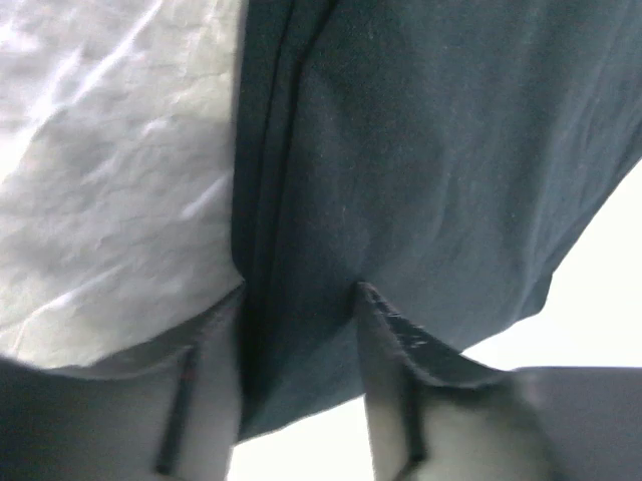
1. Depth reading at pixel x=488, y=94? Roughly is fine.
about 15 cm
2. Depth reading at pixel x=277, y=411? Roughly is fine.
about 16 cm
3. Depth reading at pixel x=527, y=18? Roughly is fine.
about 14 cm
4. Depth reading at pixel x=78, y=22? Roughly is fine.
about 8 cm
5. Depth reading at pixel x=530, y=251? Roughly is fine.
about 22 cm
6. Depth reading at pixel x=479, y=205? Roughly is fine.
about 18 cm
